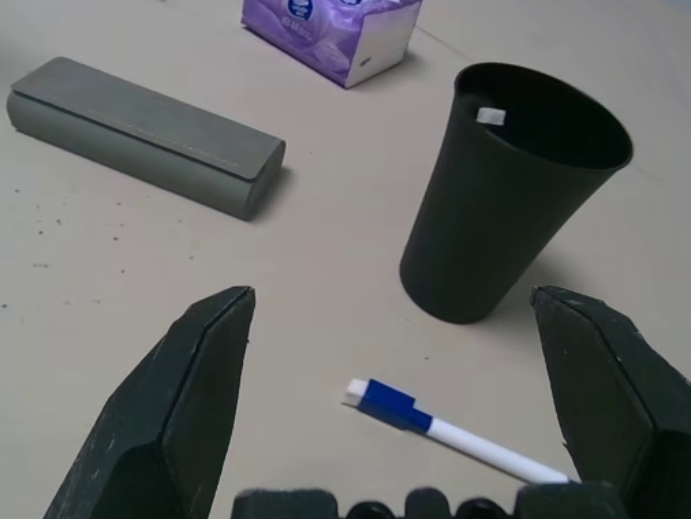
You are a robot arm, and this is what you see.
The distance of the surface at (x=418, y=33) from the cup located at (x=508, y=193) is about 38.3 cm.
A straight line from the surface at (x=7, y=160) to the blue-capped marker located at (x=452, y=433) would be 27.1 cm long.
A straight line from the surface at (x=97, y=279) to the surface at (x=537, y=459) would be 22.0 cm long.
From the camera's viewpoint, the farther of the cup located at (x=508, y=193) and the surface at (x=660, y=467) is the cup located at (x=508, y=193).
Comparing how far the blue-capped marker located at (x=452, y=433) and the surface at (x=418, y=33) are from the camera, the farther is the surface at (x=418, y=33).
The estimated depth of the surface at (x=64, y=302) from the camera is 23.9 cm.
